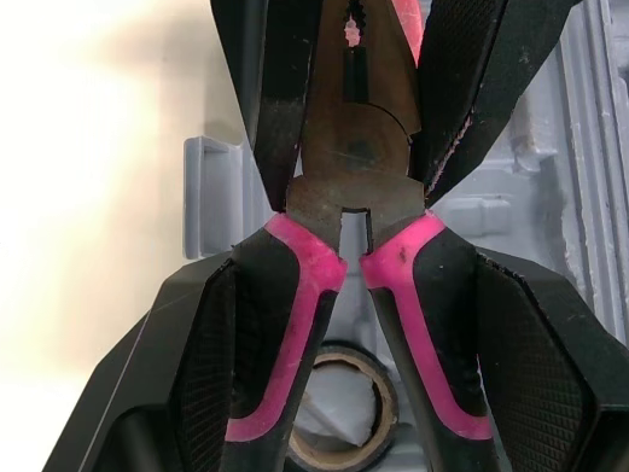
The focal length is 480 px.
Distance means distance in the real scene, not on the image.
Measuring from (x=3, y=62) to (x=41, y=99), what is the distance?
0.95 inches

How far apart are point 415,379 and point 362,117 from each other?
0.050 metres

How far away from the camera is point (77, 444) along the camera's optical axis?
0.056m

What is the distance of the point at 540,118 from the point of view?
0.577 ft

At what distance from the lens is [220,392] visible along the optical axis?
0.259ft

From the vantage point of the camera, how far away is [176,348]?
64 mm

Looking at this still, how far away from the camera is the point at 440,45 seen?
8.3 cm

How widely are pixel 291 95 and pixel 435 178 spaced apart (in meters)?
0.032

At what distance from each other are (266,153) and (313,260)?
0.065 ft

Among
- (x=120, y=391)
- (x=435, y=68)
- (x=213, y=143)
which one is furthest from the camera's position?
(x=213, y=143)

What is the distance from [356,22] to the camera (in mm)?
95

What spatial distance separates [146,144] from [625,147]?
17.8 centimetres

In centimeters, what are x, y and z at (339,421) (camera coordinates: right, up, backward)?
(0.9, -6.4, -16.3)

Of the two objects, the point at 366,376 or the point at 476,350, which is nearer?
the point at 476,350

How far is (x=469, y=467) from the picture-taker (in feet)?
0.277

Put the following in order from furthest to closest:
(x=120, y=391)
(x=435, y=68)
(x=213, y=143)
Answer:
(x=213, y=143)
(x=435, y=68)
(x=120, y=391)

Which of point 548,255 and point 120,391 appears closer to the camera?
point 120,391

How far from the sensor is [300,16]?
65 mm

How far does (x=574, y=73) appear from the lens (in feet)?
0.567

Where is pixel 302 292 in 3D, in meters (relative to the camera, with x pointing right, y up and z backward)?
(-0.002, -0.010, -0.081)

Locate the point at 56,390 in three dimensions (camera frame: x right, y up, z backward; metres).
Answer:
(-0.094, -0.056, -0.171)

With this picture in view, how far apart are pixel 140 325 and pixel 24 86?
166mm
